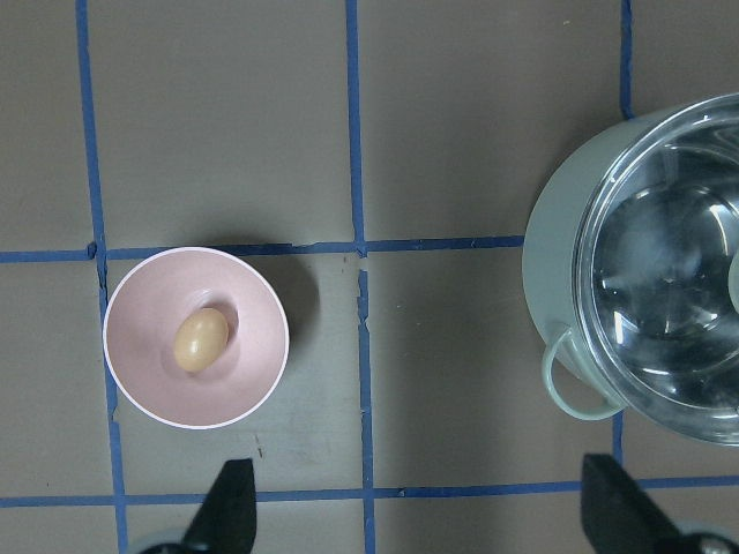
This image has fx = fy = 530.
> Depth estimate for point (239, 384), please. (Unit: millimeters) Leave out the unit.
480
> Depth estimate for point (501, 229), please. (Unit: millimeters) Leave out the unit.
488
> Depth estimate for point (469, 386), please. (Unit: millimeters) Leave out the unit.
503
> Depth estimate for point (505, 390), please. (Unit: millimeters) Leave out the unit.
503
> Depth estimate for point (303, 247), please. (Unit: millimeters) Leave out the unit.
489
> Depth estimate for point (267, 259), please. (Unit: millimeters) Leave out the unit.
490
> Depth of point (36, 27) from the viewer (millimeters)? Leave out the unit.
467
